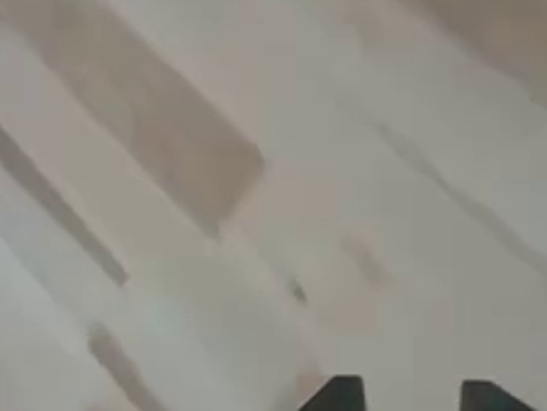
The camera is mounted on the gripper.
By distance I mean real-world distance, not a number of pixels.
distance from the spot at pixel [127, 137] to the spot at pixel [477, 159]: 179 mm
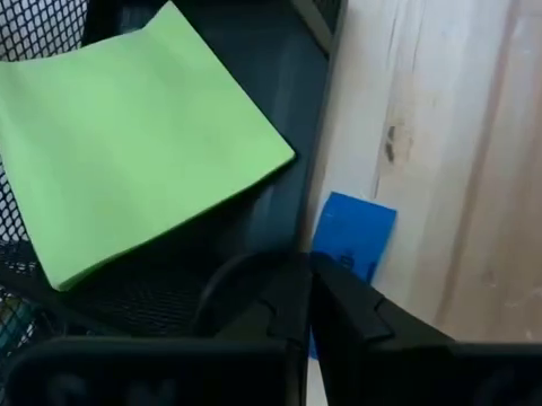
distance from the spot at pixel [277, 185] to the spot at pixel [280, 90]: 30 mm
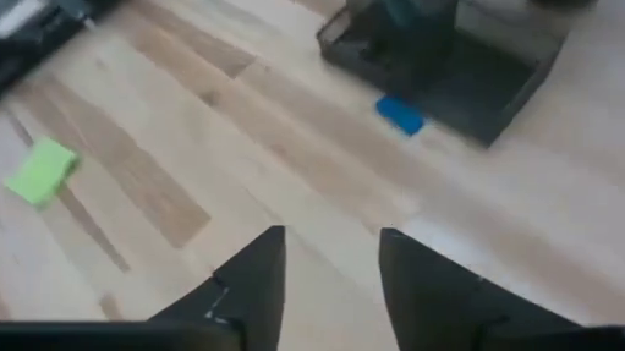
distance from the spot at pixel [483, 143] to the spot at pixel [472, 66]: 87 mm
